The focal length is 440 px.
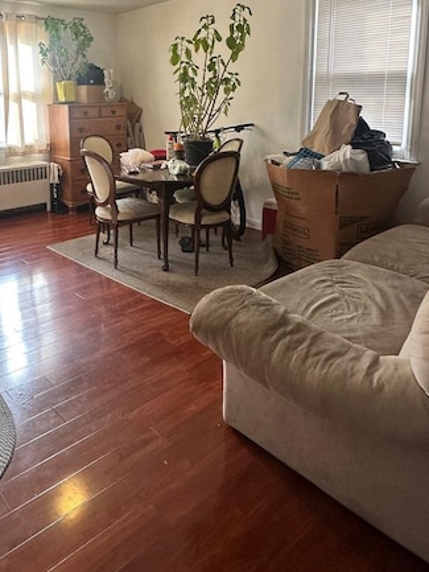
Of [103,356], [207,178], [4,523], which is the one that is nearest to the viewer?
[4,523]

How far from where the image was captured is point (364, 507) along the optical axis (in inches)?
65.0

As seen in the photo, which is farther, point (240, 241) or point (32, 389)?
point (240, 241)

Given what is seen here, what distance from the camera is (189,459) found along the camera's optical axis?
6.09 feet

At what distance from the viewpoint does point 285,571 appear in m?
1.54

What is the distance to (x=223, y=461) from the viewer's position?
187cm

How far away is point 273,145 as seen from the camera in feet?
13.8

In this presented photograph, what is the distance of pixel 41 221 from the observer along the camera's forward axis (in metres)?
4.68

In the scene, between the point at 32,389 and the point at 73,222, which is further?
the point at 73,222

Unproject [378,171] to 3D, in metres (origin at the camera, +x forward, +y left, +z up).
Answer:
(3.12, -1.09, 0.82)

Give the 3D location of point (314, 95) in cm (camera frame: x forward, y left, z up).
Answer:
(380, -88, 170)

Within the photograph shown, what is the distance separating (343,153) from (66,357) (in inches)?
85.3

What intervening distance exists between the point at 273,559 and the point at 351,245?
7.05 ft

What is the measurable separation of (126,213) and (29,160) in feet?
7.14

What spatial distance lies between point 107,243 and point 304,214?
180cm

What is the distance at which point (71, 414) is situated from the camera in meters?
2.01

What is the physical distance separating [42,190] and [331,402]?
4428 millimetres

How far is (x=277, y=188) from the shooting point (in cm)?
343

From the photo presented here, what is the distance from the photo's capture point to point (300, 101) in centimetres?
385

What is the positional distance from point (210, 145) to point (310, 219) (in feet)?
3.23

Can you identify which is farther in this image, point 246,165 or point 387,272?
point 246,165

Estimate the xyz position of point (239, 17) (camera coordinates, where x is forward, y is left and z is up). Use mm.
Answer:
(3853, -264, 2571)

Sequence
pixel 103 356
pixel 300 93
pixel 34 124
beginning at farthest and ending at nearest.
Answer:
pixel 34 124 > pixel 300 93 > pixel 103 356
